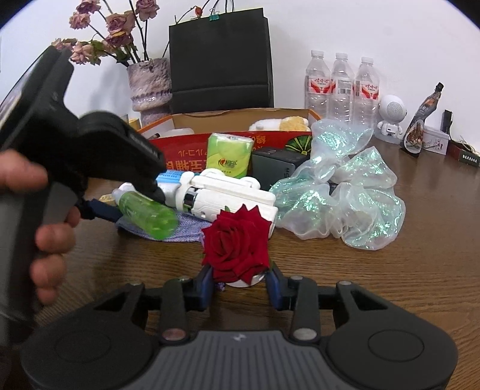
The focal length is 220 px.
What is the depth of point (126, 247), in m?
0.21
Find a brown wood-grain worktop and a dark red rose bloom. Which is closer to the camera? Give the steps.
Brown wood-grain worktop: at (375, 285), depth ≈ 15.1 cm
Dark red rose bloom: at (235, 241), depth ≈ 12.4 cm
Depths: 12.4 < 15.1
Closer: dark red rose bloom
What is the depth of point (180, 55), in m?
0.45
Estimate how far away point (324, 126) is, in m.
0.22
